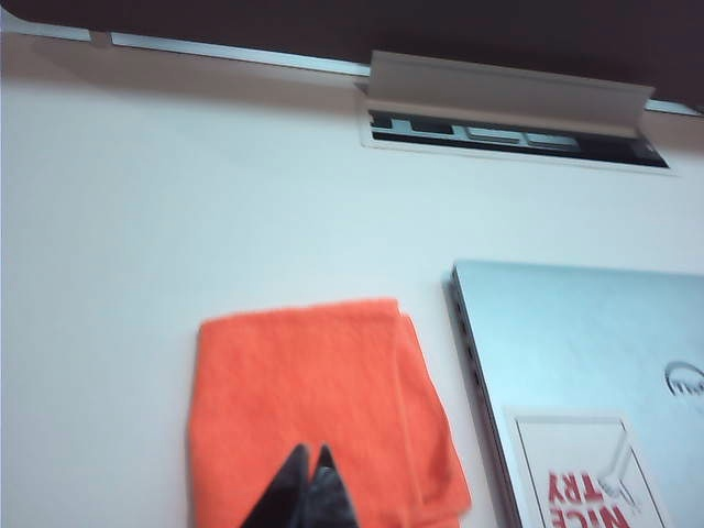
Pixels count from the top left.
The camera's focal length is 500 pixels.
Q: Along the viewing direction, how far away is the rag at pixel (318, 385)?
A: 12.9 in.
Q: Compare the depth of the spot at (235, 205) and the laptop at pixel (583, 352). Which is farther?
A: The spot at (235, 205).
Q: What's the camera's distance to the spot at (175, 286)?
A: 15.0 in.
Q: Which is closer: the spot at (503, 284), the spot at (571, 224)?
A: The spot at (503, 284).
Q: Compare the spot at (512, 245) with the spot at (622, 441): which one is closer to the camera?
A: The spot at (622, 441).
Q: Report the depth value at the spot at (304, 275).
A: 16.1 in.
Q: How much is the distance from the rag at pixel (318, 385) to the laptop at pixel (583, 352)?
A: 7.8 in.
